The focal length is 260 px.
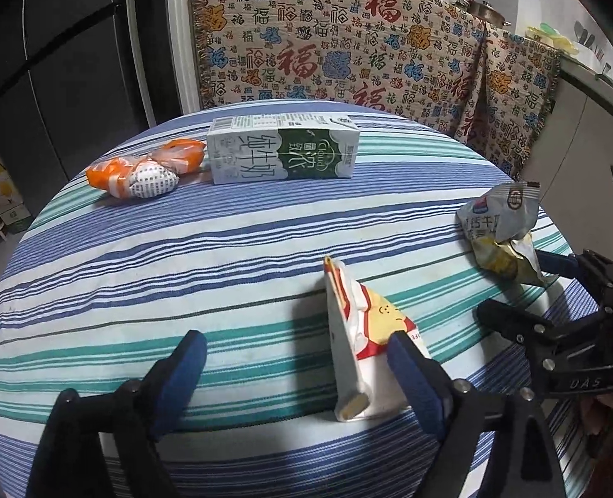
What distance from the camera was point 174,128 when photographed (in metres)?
0.287

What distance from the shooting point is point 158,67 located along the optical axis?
0.496 metres

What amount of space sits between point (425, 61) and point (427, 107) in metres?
0.188

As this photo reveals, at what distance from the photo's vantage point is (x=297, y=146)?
18.1cm

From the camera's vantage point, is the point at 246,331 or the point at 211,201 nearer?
the point at 246,331

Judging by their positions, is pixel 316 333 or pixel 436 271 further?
pixel 436 271

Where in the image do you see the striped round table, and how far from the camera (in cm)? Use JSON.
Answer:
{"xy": [216, 244], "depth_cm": 15.5}

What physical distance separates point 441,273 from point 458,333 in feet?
0.143

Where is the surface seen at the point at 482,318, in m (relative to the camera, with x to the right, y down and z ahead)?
(0.111, 0.042, 0.128)

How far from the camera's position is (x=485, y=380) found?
0.104 m

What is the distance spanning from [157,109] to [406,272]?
82.3cm

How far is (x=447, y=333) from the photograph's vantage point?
12.5 centimetres

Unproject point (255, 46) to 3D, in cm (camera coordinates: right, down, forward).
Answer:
(-14.0, -59.7, 55.7)

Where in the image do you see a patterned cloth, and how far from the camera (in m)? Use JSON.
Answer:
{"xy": [340, 58], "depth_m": 0.613}

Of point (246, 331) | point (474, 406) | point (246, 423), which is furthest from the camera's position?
point (246, 331)

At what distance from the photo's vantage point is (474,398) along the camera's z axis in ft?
0.190

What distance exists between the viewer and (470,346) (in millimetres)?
119

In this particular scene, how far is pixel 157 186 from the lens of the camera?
0.173 m

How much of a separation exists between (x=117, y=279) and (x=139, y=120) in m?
0.769
